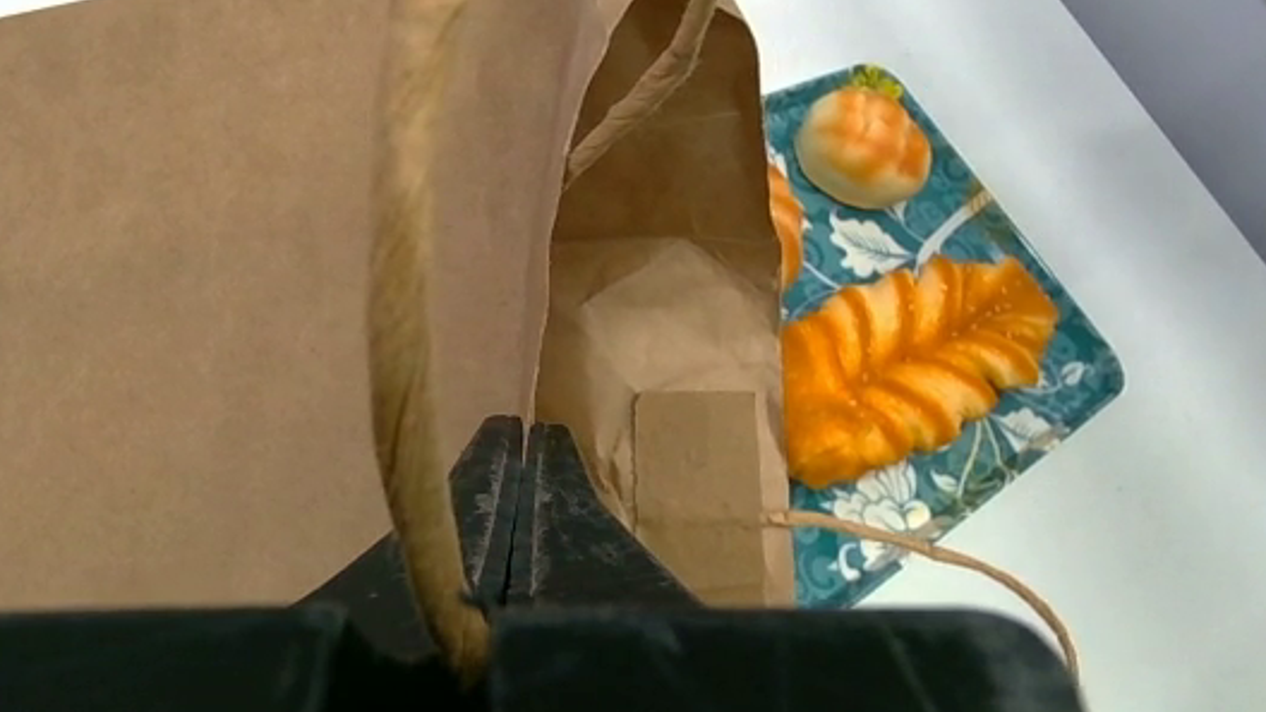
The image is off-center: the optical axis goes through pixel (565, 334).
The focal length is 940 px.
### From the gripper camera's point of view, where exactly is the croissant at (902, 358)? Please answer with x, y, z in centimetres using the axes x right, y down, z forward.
17.8, 1.3, 49.5

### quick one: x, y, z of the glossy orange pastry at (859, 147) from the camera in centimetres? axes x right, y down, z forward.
17.0, -10.8, 54.1

